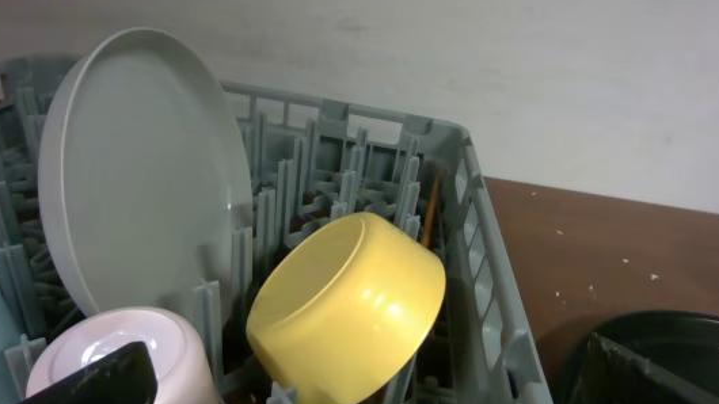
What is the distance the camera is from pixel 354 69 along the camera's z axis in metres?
0.581

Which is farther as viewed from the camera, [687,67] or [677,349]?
[687,67]

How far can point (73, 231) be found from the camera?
0.662 feet

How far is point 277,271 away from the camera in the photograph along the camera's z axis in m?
0.262

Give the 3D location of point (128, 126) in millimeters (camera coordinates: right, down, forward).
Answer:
(-137, -45, 265)

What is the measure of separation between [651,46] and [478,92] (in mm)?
219

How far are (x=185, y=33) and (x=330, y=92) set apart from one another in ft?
0.657

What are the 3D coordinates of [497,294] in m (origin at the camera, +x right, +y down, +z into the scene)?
(0.079, 0.053, 0.250)

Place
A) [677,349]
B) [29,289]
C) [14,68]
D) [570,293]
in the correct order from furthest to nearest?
[14,68] → [570,293] → [677,349] → [29,289]

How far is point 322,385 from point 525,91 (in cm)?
49.9

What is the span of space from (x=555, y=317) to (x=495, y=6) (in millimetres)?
373

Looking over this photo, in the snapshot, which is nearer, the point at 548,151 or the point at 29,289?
the point at 29,289

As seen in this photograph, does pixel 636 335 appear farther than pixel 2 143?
No

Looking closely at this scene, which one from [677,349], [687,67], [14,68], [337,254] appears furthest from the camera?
[687,67]

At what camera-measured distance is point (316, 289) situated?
8.45 inches

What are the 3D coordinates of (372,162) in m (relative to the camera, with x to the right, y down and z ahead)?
(0.016, -0.048, 0.531)

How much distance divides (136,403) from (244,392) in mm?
200

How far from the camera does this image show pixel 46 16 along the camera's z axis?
1.907 feet

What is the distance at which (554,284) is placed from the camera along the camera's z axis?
429 mm

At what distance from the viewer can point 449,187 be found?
468 mm

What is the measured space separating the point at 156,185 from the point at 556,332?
0.333 metres

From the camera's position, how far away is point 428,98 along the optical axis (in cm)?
59.2

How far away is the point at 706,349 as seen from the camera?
0.363 metres
